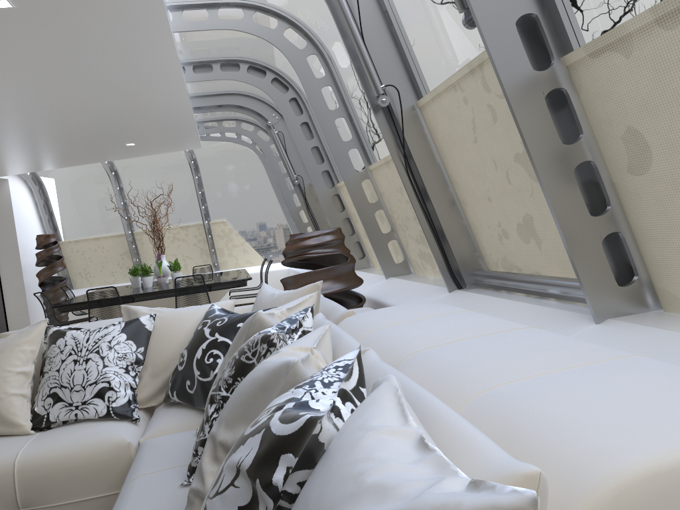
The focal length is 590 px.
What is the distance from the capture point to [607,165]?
2.21 meters

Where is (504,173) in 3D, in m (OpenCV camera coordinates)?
(0.83, -0.41, 2.97)

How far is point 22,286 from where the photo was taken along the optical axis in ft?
34.9

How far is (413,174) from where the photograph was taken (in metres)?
3.70

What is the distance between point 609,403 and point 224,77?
20.2 ft

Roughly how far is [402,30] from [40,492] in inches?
119

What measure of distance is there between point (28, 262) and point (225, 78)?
21.5ft

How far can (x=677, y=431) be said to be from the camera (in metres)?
0.87

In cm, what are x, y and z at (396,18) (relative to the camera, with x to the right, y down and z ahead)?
(34, -142, 353)

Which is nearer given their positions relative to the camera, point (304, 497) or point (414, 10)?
point (304, 497)

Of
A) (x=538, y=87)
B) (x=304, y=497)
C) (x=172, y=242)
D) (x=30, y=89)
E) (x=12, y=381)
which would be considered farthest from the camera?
(x=172, y=242)

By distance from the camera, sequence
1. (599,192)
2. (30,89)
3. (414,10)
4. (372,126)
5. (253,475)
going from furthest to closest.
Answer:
1. (30,89)
2. (372,126)
3. (414,10)
4. (599,192)
5. (253,475)

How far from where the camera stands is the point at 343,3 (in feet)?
11.4

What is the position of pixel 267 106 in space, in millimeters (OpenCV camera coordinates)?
(-992, -2025, 8034)

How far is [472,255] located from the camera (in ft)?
12.2

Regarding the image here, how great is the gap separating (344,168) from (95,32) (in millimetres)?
2220

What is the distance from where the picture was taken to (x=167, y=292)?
7.42 metres

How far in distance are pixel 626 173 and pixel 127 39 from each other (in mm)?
3909

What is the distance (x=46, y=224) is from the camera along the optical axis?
11424 mm

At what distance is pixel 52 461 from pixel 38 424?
1.28 ft

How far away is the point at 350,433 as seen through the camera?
34.2 inches

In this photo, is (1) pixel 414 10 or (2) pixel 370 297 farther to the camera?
(2) pixel 370 297

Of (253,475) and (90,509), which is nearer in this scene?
(253,475)
